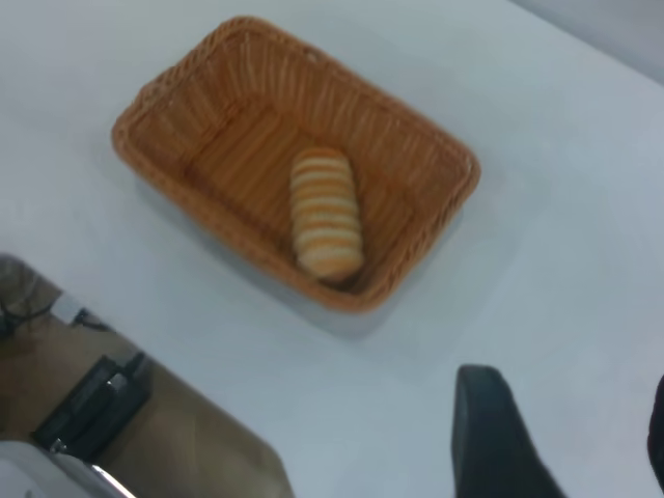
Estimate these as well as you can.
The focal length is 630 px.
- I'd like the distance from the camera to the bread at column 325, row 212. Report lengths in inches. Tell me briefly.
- The distance from the camera to the bread at column 325, row 212 is 22.4 inches.
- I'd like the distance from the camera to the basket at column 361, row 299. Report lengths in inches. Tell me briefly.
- The distance from the camera to the basket at column 361, row 299 is 19.9 inches.
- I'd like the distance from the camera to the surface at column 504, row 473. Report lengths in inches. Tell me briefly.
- The distance from the camera to the surface at column 504, row 473 is 3.5 inches.
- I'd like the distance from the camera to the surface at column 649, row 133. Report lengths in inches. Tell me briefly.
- The distance from the camera to the surface at column 649, row 133 is 26.8 inches.
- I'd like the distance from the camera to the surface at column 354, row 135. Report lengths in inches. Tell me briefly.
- The distance from the camera to the surface at column 354, row 135 is 24.8 inches.
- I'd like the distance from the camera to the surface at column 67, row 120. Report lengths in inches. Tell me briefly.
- The distance from the camera to the surface at column 67, row 120 is 26.3 inches.
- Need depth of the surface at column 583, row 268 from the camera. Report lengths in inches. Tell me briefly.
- The surface at column 583, row 268 appears at a camera distance of 24.5 inches.
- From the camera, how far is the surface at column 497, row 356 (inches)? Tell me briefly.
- Looking through the camera, the surface at column 497, row 356 is about 23.1 inches away.
